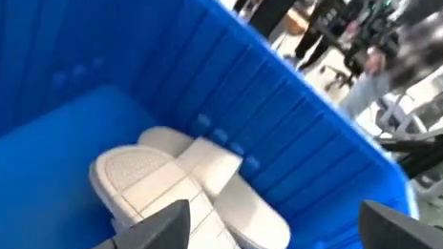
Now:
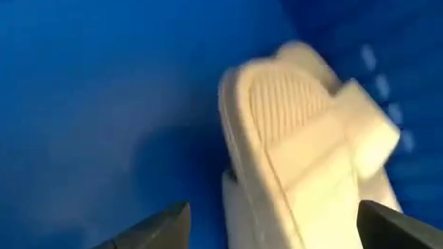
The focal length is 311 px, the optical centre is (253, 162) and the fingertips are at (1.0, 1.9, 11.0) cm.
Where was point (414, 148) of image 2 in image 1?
[260, 164]
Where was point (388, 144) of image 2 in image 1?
[232, 168]
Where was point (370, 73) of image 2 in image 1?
[210, 129]
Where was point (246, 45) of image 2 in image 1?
[120, 141]
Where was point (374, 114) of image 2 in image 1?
[217, 152]
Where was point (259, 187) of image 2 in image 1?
[123, 214]
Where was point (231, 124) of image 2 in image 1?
[96, 189]
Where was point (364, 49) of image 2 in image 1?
[199, 117]
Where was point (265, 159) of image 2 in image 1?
[122, 199]
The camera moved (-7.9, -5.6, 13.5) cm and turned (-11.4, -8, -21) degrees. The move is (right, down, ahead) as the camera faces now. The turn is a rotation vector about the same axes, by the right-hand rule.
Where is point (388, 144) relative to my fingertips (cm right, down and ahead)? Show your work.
In image 1: (232, 168)
Lens distortion: small
With the camera's turn undone = (232, 168) rotated by (11.4, 8, 21) degrees = (285, 107)
Shift in x = 285 - 388 = -103 px
Pixels from centre = 285 - 253 = 32 px
Depth = (focal length × move right - pixels from centre × move ahead) / shift = (311 × (-7.9) - 32 × 13.5) / (-103) = (-2456.9 - 432) / (-103) = -2888.9 / (-103) = 28.0 cm
Right of the camera = (x - centre x) × depth / focal length = (388 - 253) × 28.0 / 311 = 12.2 cm
Down from the camera = (y - centre y) × depth / focal length = (144 - 162) × 28.0 / 311 = -1.6 cm
Offset = (right, down, depth) - fingertips = (12.2, -1.6, 28.0) - (1.0, 1.9, 11.0) = (11.2, -3.5, 17.0) cm
Is that point where the fingertips would close? no
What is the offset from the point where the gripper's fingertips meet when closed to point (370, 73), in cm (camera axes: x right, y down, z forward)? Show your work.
In image 1: (210, 129)
Lens distortion: small
With the camera's turn undone = (210, 129) rotated by (11.4, 8, 21) degrees = (279, 60)
Shift in x = 279 - 370 = -91 px
Pixels from centre = 279 - 253 = 26 px
Depth = (focal length × move right - pixels from centre × move ahead) / shift = (311 × (-7.9) - 26 × 13.5) / (-91) = (-2456.9 - 351) / (-91) = -2807.9 / (-91) = 30.9 cm
Right of the camera ≈ 11.8 cm
Down from the camera ≈ -8.9 cm
Offset = (right, down, depth) - fingertips = (11.8, -8.9, 30.9) - (1.0, 1.9, 11.0) = (10.8, -10.8, 19.9) cm
Is that point where the fingertips would close? no
